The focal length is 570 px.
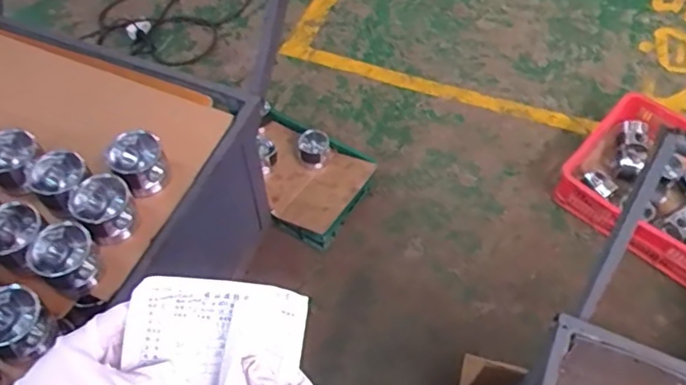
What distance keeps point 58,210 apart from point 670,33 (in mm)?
2108

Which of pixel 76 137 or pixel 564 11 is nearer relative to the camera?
pixel 76 137

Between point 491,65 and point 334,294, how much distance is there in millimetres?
1049

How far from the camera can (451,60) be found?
2100 millimetres

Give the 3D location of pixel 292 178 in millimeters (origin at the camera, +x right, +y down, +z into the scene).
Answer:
(-149, -43, 1694)

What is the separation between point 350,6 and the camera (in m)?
2.298

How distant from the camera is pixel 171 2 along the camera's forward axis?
2.159 metres

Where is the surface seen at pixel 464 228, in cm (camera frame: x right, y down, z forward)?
(36.9, 11.0, 173.8)

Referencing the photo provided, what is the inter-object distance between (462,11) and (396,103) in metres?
0.579

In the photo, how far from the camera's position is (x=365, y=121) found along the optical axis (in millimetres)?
1984

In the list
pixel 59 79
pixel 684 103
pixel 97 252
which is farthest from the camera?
pixel 684 103

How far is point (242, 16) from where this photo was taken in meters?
2.174

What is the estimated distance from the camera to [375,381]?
1418 millimetres

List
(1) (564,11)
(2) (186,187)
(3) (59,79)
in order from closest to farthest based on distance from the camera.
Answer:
(2) (186,187), (3) (59,79), (1) (564,11)

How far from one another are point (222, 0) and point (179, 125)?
1.225 meters

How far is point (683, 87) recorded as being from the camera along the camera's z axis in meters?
1.970

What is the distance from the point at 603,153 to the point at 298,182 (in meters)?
0.962

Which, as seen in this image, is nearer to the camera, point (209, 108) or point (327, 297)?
point (209, 108)

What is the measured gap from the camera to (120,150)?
968 mm

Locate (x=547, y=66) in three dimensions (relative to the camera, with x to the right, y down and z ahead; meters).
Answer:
(0.748, -0.461, 2.084)

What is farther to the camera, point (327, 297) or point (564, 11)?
point (564, 11)

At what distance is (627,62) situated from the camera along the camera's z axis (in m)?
2.037

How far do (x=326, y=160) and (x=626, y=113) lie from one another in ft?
3.047
